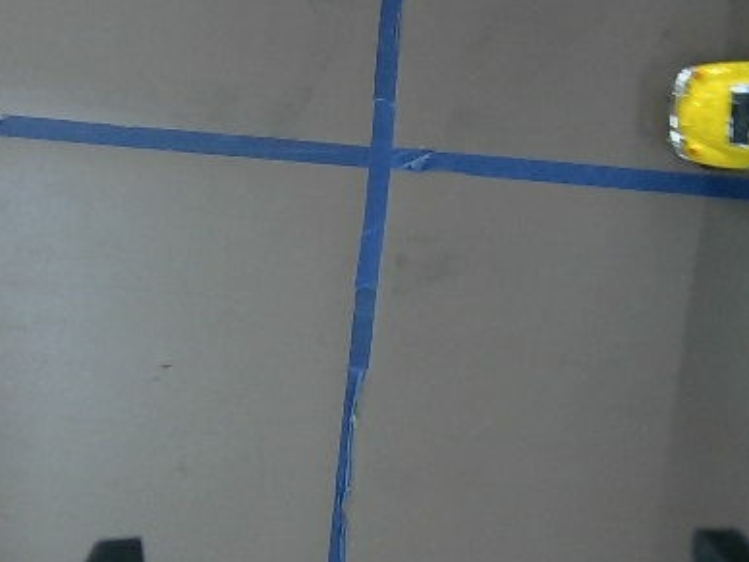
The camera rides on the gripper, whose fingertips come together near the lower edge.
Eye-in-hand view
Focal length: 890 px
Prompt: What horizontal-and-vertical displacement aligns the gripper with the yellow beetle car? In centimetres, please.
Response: Right 15.7 cm; up 8.7 cm.

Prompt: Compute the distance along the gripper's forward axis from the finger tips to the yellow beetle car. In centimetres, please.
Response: 23.0 cm.

